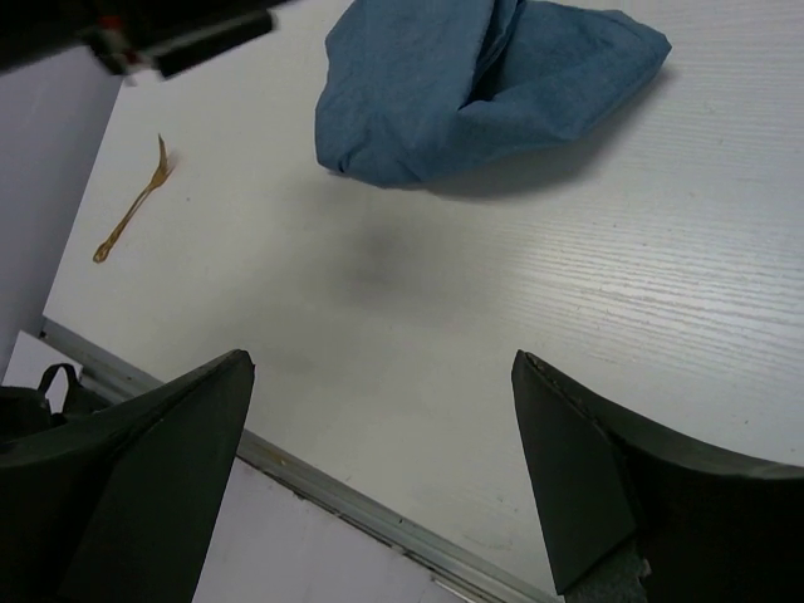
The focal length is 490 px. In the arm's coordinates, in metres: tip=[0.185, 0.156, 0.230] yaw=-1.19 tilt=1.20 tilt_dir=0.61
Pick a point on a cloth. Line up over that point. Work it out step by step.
Cloth: at (445, 87)
Where the gripper would land: (555, 402)
Error right in the image ≈ -0.039 m
Error up in the image ≈ 0.206 m
Image right, in the arm's axes = (cos(yaw), sin(yaw)) = (cos(-1.19), sin(-1.19)) = (0.372, -0.928)
Image up, in the arm's axes = (-sin(yaw), cos(yaw)) = (0.928, 0.372)
Move = error right · image right + error up · image up = -0.039 · (0.372, -0.928) + 0.206 · (0.928, 0.372) = (0.177, 0.113) m
Goal = tip + move = (0.185, 0.156) + (0.177, 0.113) = (0.362, 0.269) m
Distance to move = √(0.177² + 0.113²) = 0.210 m
Lined up before moving (within 0.02 m)? 0.210 ≥ 0.02, so no
